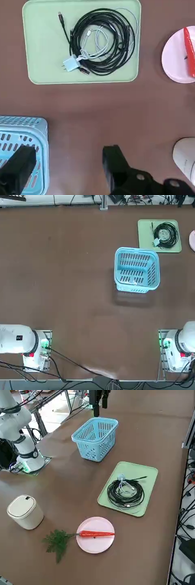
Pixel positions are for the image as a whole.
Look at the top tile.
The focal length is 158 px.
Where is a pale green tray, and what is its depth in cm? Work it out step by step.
Position in the image: (46, 48)
Edge pixels: (24, 42), (139, 42)
Size in the image = 139 - 24 = 115 px
Actual size ~ 38.3 cm
Distance from the camera = focal length * actual size / size in the image = 158 * 38.3 / 115 = 52.6 cm
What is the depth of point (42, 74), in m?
0.549
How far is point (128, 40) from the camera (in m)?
0.504
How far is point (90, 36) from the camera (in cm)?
52.1
